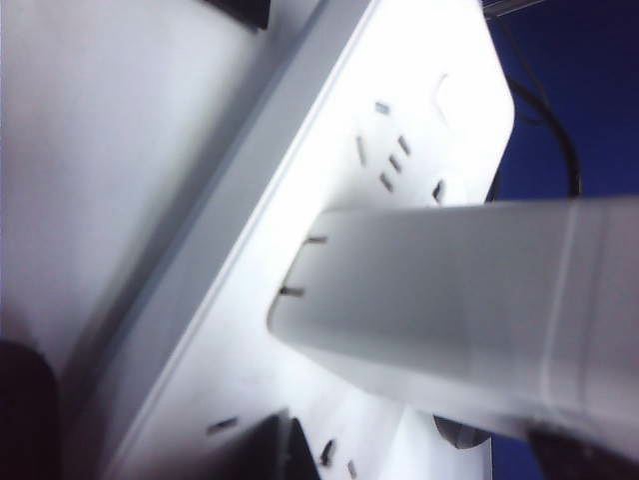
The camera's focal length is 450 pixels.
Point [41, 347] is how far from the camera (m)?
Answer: ~0.095 m
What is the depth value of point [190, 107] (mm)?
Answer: ~126 mm
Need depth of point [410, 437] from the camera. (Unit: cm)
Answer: ~21.4 cm
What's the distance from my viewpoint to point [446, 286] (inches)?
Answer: ~3.2 in
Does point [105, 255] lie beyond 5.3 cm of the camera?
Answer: Yes
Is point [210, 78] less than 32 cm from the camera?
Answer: Yes
